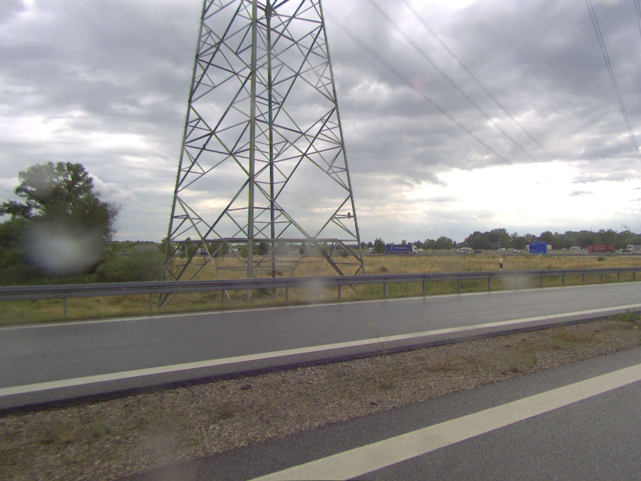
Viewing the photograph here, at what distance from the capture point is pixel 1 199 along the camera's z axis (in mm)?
77256

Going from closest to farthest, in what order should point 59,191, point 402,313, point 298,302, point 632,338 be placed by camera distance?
point 632,338 → point 402,313 → point 298,302 → point 59,191

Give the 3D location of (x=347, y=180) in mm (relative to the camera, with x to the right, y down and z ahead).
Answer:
(1929, -3991, 27405)

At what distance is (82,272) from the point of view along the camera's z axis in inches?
1574

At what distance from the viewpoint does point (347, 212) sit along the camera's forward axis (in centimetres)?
2715

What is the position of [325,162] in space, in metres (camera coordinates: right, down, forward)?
(0.37, -4.97, 26.02)

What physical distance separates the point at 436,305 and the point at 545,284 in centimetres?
1031

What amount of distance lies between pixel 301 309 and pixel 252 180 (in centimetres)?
1089

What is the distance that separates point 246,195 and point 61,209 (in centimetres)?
3667

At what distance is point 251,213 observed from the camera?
20.9 meters

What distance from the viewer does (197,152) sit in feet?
83.1

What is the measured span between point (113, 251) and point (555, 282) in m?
44.9

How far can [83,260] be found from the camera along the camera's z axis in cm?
4332

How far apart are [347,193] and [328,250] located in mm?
4647

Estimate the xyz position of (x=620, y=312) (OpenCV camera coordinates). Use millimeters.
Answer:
(7325, 1686, 9481)

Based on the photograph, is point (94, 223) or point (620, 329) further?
point (94, 223)

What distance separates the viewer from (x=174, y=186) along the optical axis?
27.0 m

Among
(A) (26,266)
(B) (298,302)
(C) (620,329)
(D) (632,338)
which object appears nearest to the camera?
(D) (632,338)

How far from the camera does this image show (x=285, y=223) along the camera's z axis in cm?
3241

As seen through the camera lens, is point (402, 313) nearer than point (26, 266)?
Yes

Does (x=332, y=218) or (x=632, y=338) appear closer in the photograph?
(x=632, y=338)

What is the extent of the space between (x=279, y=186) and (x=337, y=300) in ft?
70.0

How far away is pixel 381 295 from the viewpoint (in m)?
14.1
